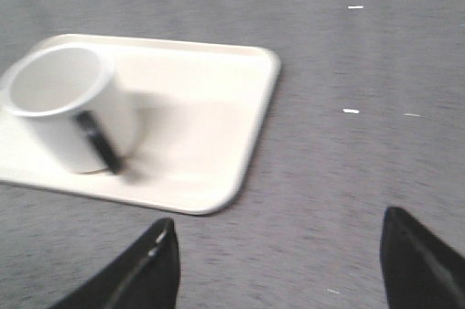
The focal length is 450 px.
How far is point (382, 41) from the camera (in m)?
0.51
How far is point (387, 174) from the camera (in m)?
0.39
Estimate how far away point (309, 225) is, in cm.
36.1
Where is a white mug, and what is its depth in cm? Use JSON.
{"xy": [63, 90], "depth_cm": 42.2}
